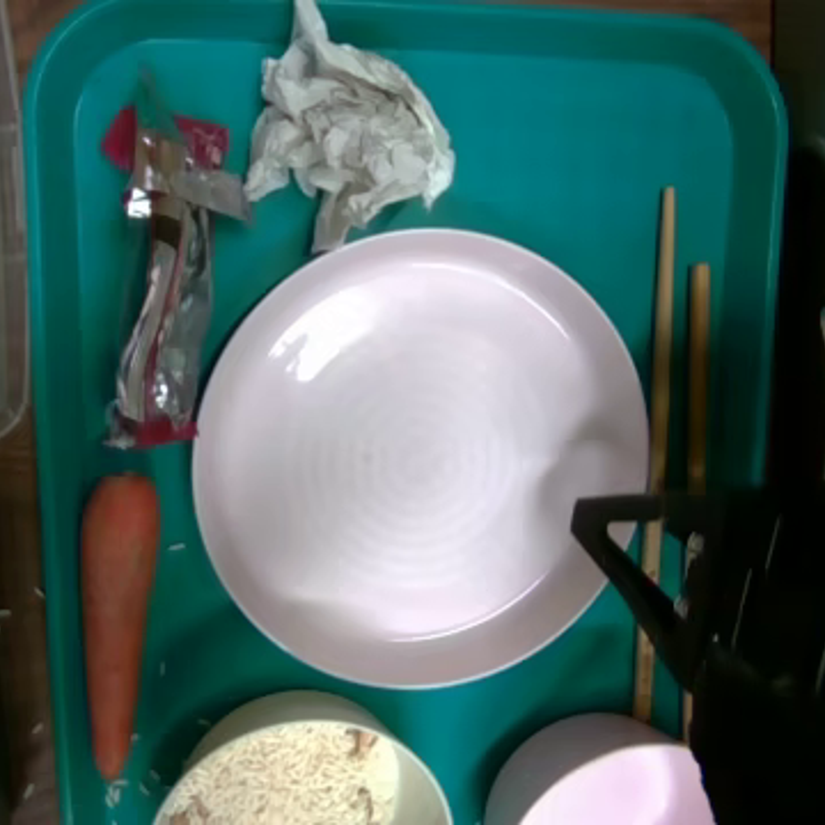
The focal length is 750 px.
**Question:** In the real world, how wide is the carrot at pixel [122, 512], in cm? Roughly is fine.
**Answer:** about 2 centimeters

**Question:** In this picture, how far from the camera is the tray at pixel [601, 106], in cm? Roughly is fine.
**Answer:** about 31 centimeters

